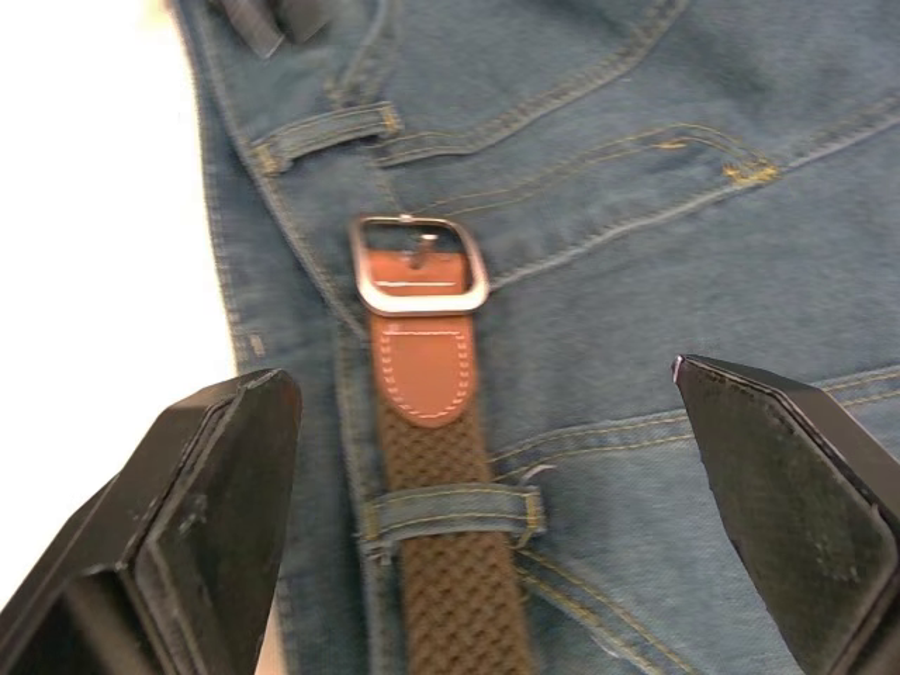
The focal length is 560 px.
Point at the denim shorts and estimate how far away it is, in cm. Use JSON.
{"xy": [670, 175], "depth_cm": 18.6}
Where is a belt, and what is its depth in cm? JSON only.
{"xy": [464, 612], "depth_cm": 13.2}
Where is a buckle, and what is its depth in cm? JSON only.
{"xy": [383, 303], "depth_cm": 16.4}
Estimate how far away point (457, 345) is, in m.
0.163
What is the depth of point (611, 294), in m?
0.176
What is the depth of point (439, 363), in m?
0.160
